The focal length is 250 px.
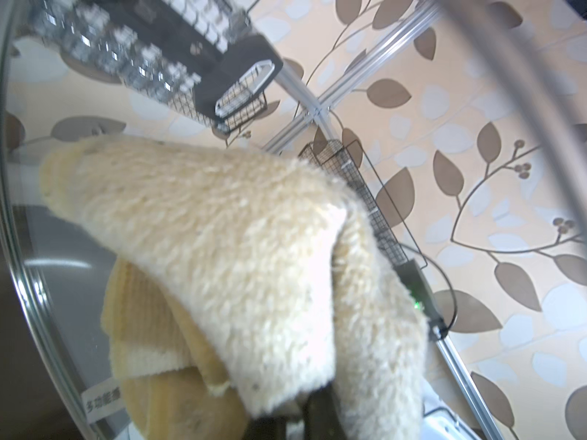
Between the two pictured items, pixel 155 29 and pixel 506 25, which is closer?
pixel 155 29

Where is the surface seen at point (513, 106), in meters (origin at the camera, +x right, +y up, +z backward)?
(0.484, 0.235, -0.532)

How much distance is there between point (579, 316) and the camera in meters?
0.480

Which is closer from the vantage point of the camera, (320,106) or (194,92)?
(194,92)

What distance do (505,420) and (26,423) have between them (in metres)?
0.840

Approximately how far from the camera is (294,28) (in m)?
0.483

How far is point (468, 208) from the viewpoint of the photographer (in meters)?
0.567

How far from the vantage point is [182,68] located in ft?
0.908

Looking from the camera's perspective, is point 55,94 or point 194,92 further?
point 55,94

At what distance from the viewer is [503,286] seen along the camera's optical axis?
536 mm

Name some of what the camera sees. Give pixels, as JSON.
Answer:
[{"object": "soft pale yellow cloth", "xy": [230, 247]}]

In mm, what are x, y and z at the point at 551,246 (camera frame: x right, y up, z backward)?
(533, -51, -500)

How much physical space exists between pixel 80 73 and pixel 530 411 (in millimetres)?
1029

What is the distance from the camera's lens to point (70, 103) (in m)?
0.415

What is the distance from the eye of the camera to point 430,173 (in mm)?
604

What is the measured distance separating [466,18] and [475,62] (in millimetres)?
106

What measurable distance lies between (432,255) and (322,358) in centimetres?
62.6

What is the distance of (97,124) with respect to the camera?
46.7 centimetres
